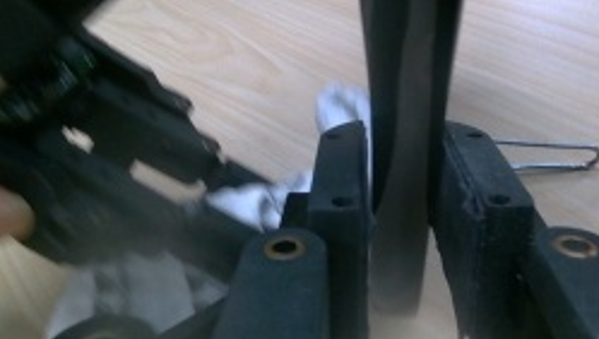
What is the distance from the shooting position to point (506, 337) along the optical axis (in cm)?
7.9

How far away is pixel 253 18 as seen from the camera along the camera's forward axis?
0.368 meters

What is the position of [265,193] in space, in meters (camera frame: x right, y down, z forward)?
(-0.012, 0.009, 0.195)

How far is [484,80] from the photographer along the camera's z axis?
0.263m

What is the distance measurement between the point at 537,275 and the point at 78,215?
0.442 ft

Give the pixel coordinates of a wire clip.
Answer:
(556,157)

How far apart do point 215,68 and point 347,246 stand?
10.97 inches

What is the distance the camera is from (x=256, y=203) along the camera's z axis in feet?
0.624

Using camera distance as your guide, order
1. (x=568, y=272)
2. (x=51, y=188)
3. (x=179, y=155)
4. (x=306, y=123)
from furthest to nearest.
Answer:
(x=306, y=123), (x=179, y=155), (x=51, y=188), (x=568, y=272)

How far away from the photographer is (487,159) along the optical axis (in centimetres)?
8.4

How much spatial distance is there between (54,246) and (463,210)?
132 millimetres

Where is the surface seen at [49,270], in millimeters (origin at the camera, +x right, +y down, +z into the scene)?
(-117, 47, 264)

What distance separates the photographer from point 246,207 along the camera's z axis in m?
0.188

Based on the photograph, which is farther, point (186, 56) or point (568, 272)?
point (186, 56)

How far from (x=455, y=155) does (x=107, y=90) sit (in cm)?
14.0

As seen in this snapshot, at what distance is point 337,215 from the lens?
7.6cm

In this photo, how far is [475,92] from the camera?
0.259 meters

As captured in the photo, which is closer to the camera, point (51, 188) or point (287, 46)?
point (51, 188)
